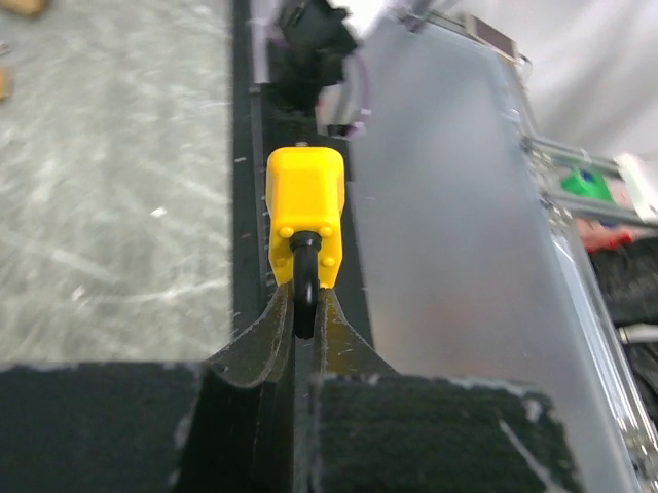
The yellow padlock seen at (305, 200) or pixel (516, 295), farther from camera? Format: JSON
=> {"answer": "pixel (516, 295)"}
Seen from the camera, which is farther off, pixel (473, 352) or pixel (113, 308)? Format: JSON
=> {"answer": "pixel (473, 352)"}
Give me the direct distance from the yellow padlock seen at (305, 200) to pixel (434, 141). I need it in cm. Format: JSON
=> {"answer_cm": 55.9}
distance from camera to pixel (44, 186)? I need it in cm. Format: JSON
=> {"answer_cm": 37.1}
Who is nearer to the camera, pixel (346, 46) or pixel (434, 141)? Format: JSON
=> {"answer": "pixel (346, 46)"}
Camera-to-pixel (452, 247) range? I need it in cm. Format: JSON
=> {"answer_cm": 56.1}
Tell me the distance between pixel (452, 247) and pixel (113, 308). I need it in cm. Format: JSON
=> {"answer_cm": 42.3}
